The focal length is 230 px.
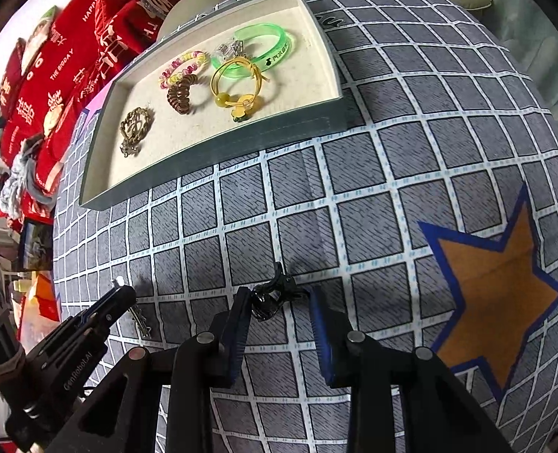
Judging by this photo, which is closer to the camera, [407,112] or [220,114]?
[407,112]

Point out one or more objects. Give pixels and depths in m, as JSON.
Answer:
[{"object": "tray", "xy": [247, 137], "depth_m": 0.142}]

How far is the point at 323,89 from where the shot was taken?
152 millimetres

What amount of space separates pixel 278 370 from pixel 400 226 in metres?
0.121

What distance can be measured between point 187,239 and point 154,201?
0.198ft

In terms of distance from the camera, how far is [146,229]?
191mm

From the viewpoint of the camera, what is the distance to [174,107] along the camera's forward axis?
7.47 inches

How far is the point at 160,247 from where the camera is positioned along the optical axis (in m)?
0.182

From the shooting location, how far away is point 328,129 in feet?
0.461

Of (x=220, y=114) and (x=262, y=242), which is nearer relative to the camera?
(x=262, y=242)

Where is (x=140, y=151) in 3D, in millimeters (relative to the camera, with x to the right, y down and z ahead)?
(-151, -84, 211)

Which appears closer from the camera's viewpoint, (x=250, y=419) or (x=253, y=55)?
(x=250, y=419)

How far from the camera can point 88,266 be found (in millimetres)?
230

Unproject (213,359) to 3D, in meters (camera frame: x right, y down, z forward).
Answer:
(-0.021, 0.043, 0.065)

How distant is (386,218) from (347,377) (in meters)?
0.096

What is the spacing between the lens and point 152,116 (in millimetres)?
214

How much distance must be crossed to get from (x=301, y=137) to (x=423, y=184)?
0.085 meters

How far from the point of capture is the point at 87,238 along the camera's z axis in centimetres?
23.9
